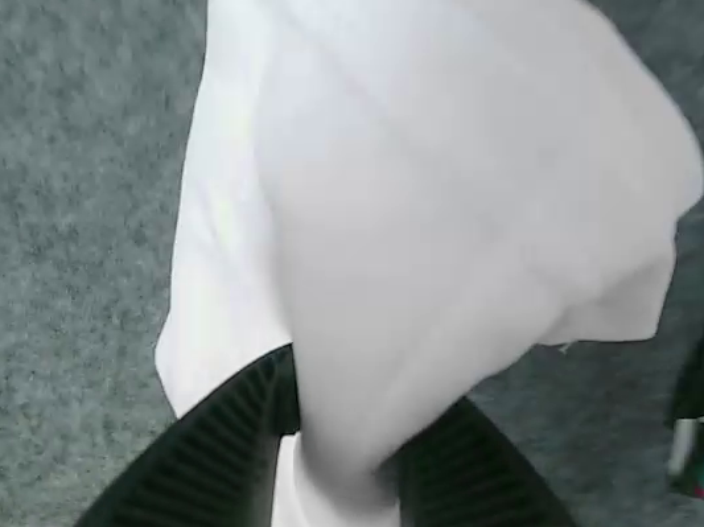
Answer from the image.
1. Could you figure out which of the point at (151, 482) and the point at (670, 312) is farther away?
point at (670, 312)
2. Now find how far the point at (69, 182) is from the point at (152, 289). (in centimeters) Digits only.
5.1
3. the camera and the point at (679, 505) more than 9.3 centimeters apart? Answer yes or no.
Yes.
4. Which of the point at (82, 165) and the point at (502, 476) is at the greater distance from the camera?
point at (82, 165)
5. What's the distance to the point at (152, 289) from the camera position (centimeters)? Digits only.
24.0
